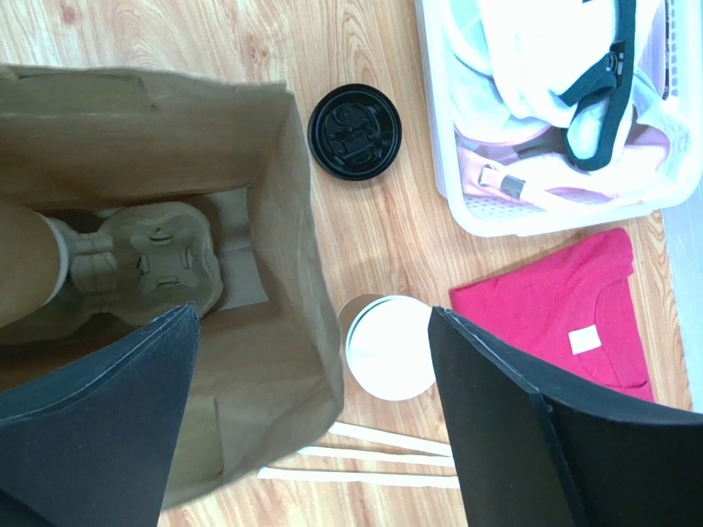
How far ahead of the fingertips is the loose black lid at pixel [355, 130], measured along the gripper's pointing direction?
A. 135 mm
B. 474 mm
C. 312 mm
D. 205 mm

C

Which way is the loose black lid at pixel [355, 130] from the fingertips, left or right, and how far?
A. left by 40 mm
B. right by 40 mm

B

